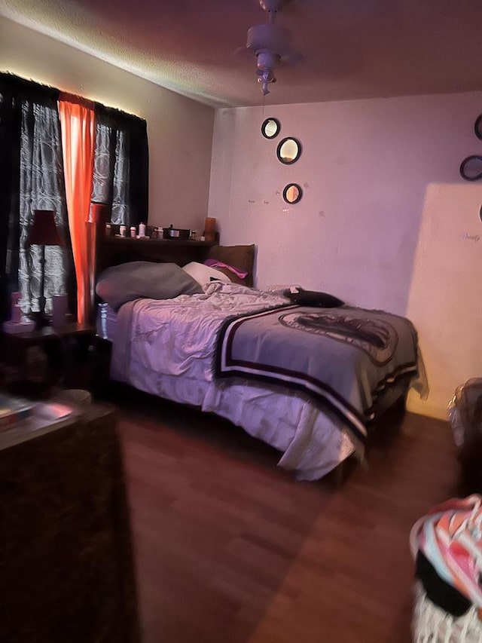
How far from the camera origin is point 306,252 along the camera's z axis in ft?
13.5

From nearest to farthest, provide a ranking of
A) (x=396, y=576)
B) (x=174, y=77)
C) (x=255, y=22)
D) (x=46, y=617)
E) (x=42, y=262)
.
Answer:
1. (x=46, y=617)
2. (x=396, y=576)
3. (x=255, y=22)
4. (x=42, y=262)
5. (x=174, y=77)

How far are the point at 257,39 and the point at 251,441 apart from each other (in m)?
2.19

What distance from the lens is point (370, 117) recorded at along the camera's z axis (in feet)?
12.2

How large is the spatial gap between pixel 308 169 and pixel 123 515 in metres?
3.56

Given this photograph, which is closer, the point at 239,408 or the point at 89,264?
the point at 239,408

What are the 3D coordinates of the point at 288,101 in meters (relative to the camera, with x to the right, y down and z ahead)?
(0.40, -1.83, 3.96)

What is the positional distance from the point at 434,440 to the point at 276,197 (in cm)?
236

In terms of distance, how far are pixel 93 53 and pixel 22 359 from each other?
214 cm

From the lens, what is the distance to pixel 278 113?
4.12 m

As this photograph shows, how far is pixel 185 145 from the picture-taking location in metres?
4.22

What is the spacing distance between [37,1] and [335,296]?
9.21 feet

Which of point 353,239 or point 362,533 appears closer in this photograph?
point 362,533

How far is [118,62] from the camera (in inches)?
133

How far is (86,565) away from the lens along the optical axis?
93 cm

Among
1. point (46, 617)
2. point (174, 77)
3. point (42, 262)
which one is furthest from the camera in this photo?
point (174, 77)

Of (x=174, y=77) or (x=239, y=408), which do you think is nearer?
(x=239, y=408)

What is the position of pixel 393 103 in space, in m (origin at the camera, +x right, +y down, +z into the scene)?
(1.16, -1.65, 3.61)

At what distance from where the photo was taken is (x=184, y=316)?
2.97m

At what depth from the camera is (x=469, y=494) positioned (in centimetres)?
241

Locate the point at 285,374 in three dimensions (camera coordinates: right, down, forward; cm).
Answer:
(24, 28, 255)

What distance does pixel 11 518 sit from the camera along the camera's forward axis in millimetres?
792

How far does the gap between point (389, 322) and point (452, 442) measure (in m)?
0.90
